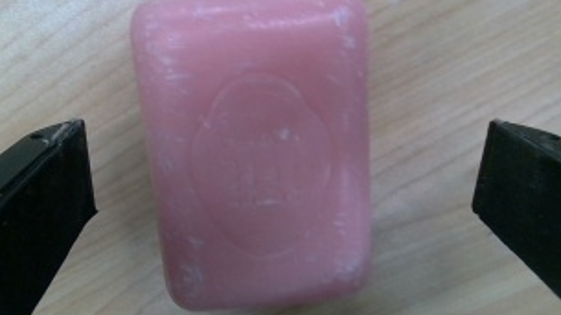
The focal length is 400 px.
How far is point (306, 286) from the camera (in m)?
0.097
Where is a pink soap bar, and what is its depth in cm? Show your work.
Position in the image: (251, 58)
Endpoints: (149, 155), (369, 141)
Size in the image = sqrt((369 - 149)**2 + (155 - 141)**2) = 220 px
Actual size ~ 5.0 cm
Distance from the camera = focal length * actual size / size in the image = 400 * 5.0 / 220 = 9.1 cm
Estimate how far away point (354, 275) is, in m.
0.096
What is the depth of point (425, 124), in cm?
12.0
